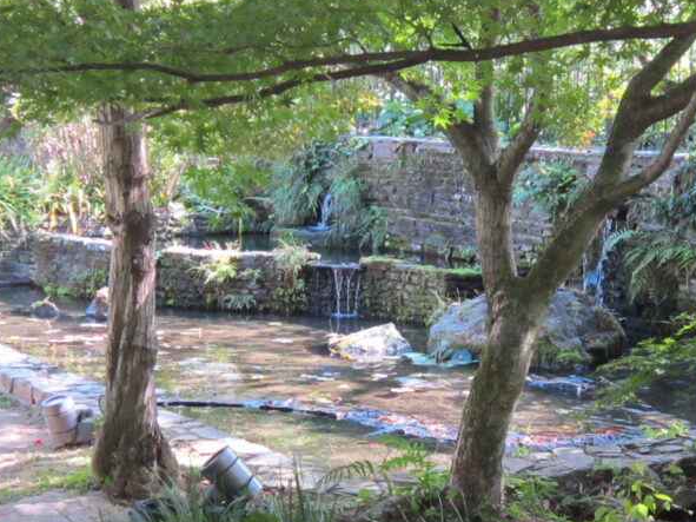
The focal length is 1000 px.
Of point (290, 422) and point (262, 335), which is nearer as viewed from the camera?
point (290, 422)

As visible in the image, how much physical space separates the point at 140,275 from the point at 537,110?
2.22 metres

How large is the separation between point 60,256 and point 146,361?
1153cm

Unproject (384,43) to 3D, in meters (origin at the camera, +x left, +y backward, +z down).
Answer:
(-0.12, -3.37, -0.73)

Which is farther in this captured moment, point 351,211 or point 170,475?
point 351,211

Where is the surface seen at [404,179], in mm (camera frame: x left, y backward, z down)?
(-989, -17379, -1414)

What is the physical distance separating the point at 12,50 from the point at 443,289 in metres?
10.7

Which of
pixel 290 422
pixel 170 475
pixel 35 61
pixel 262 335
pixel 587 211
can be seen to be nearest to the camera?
pixel 35 61

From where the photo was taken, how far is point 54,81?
3.24 m

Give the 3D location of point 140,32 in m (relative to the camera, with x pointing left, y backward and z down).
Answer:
(0.70, -3.46, -0.77)

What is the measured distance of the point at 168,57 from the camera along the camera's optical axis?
3.28 m

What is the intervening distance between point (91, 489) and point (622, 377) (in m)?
6.65

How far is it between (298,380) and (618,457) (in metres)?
4.82

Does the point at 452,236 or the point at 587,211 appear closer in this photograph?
the point at 587,211

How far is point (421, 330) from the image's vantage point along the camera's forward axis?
13.3 metres

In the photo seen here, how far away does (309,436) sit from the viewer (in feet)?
25.9

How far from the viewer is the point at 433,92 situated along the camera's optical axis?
458cm

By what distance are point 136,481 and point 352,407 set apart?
3.88m

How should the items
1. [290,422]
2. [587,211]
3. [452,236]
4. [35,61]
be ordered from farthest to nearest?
1. [452,236]
2. [290,422]
3. [587,211]
4. [35,61]

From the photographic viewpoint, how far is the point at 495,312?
4.60 metres

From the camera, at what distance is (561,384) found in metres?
9.91

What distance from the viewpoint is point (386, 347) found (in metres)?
11.7

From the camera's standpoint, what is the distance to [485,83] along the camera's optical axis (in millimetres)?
4363
